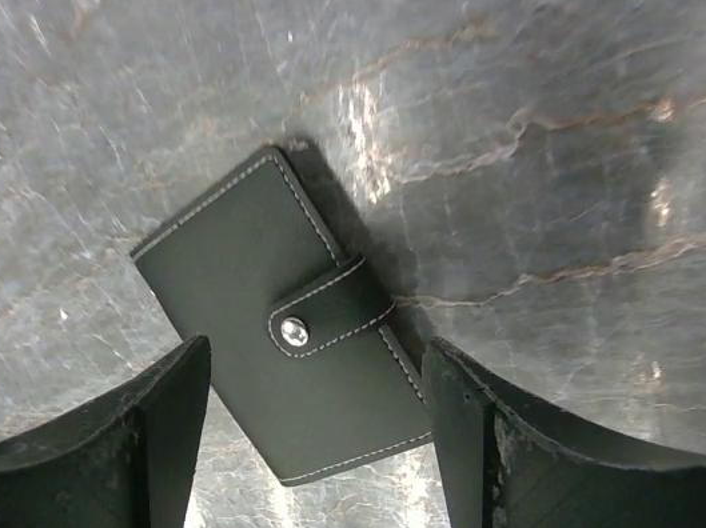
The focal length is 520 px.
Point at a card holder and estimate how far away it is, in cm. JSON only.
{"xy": [314, 376], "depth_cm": 17.4}
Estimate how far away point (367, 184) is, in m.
0.156
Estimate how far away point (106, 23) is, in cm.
17.2
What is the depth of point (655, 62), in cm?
11.7
